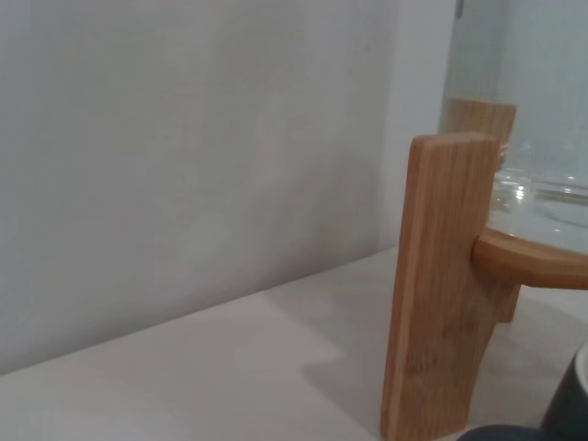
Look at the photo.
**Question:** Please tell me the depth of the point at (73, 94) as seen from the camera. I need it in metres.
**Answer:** 0.282 m from the camera.

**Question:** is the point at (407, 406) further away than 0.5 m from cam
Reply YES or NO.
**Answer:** NO

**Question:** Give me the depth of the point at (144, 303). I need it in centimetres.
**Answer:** The point at (144, 303) sits about 34.9 cm away.

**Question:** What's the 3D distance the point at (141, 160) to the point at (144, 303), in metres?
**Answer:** roughly 0.092 m

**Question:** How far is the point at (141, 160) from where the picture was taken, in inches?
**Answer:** Depth: 12.4 in.

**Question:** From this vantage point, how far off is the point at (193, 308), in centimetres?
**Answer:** 37.4 cm or so.

